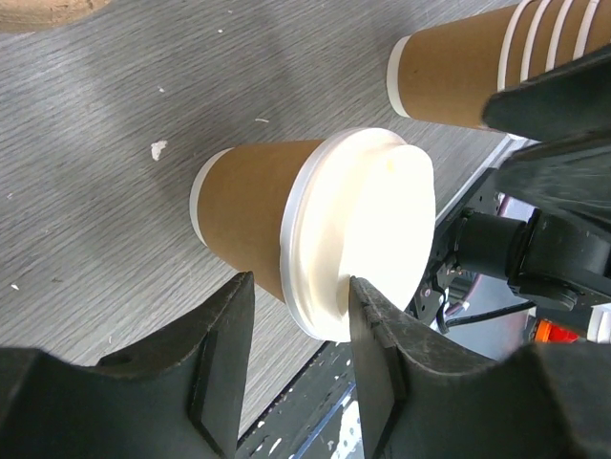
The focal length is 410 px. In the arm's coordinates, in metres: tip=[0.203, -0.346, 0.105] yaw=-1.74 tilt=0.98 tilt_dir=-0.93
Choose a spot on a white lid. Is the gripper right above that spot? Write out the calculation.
White lid: pixel (358, 224)
Where the gripper would land: (299, 281)
Error right in the image ≈ 0.013 m
Error up in the image ≈ 0.021 m
Image right, in the arm's axes = (cos(yaw), sin(yaw)) = (cos(-1.74), sin(-1.74)) = (-0.168, -0.986)
Image up, in the arm's axes = (-sin(yaw), cos(yaw)) = (0.986, -0.168)
Move = error right × image right + error up × image up = 0.013 × (-0.168, -0.986) + 0.021 × (0.986, -0.168) = (0.019, -0.016) m
Target = tip + move = (0.203, -0.346) + (0.019, -0.016) = (0.222, -0.362) m
Distance to move = √(0.019² + (-0.016)²) = 0.025 m
Lined up (within 0.02 m)? 0.025 ≥ 0.02, so no
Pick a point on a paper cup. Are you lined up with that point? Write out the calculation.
Paper cup: pixel (313, 209)
Where the gripper would land: (299, 281)
Error right in the image ≈ 0.000 m
Error up in the image ≈ 0.027 m
Image right, in the arm's axes = (cos(yaw), sin(yaw)) = (cos(-1.74), sin(-1.74)) = (-0.168, -0.986)
Image up, in the arm's axes = (-sin(yaw), cos(yaw)) = (0.986, -0.168)
Move = error right × image right + error up × image up = 0.000 × (-0.168, -0.986) + 0.027 × (0.986, -0.168) = (0.027, -0.005) m
Target = tip + move = (0.203, -0.346) + (0.027, -0.005) = (0.230, -0.351) m
Distance to move = √(0.027² + (-0.005)²) = 0.027 m
Lined up (within 0.02 m)? 0.027 ≥ 0.02, so no
